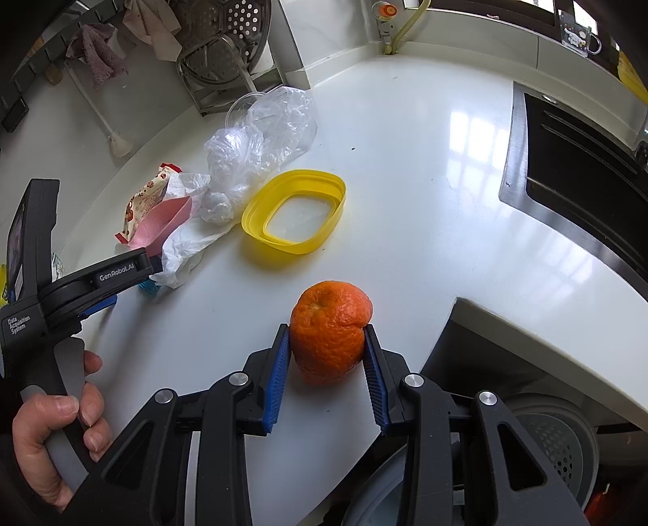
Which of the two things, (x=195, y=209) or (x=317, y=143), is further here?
(x=317, y=143)

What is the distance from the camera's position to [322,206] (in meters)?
0.187

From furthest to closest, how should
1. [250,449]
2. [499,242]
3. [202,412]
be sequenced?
[499,242] → [250,449] → [202,412]

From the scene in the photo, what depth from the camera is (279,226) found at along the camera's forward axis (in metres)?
0.187

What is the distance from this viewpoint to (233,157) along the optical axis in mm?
166

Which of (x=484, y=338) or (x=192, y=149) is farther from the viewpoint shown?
(x=192, y=149)

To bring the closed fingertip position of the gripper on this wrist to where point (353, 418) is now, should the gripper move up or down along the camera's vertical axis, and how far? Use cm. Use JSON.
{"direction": "down", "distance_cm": 3.7}

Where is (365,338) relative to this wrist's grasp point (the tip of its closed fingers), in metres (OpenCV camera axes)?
(0.017, -0.009, -0.023)

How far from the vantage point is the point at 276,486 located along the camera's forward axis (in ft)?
0.325

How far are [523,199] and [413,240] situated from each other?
0.112 meters

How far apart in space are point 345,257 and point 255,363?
0.093 meters

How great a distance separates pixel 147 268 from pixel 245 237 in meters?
0.083

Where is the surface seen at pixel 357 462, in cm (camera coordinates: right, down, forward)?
(1.6, 9.6, 10.0)

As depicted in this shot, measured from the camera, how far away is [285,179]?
0.634 feet

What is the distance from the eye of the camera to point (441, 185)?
0.562ft

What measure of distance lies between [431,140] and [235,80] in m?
0.348

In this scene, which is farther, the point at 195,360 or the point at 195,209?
the point at 195,209

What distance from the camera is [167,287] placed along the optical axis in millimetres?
188

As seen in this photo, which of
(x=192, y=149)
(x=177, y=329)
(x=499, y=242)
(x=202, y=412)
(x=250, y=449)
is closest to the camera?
(x=202, y=412)

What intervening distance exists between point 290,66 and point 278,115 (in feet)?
0.929

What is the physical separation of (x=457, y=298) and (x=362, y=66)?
20.37 inches

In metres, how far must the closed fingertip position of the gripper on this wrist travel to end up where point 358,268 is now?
0.052

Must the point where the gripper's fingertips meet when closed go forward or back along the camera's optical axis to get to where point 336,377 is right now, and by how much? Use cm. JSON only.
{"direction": "back", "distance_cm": 1.9}

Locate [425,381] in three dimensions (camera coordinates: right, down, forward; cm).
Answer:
(3.4, 3.6, 7.4)

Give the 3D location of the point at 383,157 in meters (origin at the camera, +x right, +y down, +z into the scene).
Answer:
(0.052, -0.106, 0.202)

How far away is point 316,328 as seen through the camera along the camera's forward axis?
103mm

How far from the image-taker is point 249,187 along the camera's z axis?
0.588ft
